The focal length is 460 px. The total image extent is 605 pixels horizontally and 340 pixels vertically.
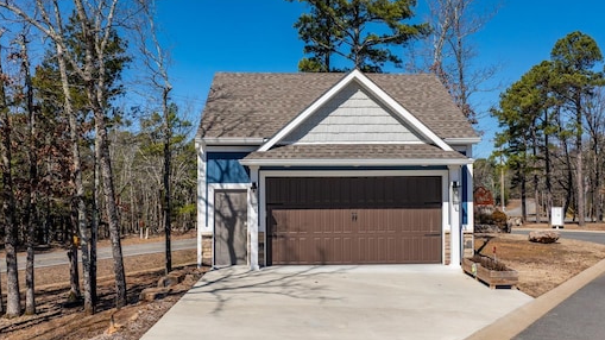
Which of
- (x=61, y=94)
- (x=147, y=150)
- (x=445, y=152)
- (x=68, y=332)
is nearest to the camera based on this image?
(x=68, y=332)

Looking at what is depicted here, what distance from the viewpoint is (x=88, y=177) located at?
30.4 meters

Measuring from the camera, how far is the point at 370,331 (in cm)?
668

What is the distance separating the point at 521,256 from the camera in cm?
1441

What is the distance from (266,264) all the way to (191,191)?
31.8 metres

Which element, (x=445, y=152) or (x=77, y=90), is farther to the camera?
(x=77, y=90)

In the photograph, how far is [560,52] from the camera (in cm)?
3573

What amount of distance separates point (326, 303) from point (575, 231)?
27.4 m

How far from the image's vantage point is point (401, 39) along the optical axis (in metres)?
25.0

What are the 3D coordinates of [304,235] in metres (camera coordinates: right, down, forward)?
(0.07, 1.75, 12.23)

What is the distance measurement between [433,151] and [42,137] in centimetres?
1098

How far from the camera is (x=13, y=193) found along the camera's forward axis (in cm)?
1266

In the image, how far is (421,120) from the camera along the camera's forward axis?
42.9ft

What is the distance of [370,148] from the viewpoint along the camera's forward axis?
12.2 m

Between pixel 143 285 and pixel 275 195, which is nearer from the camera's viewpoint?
pixel 275 195

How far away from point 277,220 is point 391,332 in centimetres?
602

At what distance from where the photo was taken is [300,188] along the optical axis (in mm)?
12292

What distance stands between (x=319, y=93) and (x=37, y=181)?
8.66 meters

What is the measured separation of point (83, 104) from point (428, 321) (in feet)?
40.2

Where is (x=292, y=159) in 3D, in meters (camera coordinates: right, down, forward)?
(-0.23, -0.25, 11.55)

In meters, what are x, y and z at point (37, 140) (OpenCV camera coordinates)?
(-7.19, -0.79, 12.68)

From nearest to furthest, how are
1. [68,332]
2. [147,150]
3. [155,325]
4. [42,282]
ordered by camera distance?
[155,325] < [68,332] < [42,282] < [147,150]

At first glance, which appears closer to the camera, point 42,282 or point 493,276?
point 493,276
